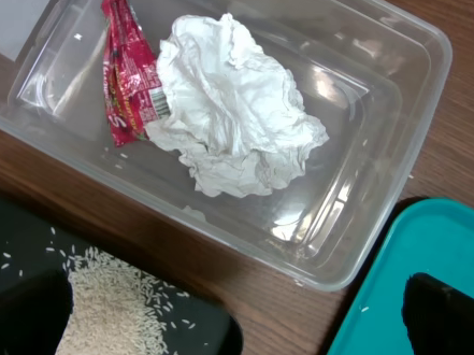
(1) If this photo were mirrored by mistake, on which side of the white tissue would the red wrapper appear, left or right?
(A) left (B) right
Solution: B
(2) Would rotating the camera to the left push the red wrapper further from the centre of view?
(A) no (B) yes
Solution: A
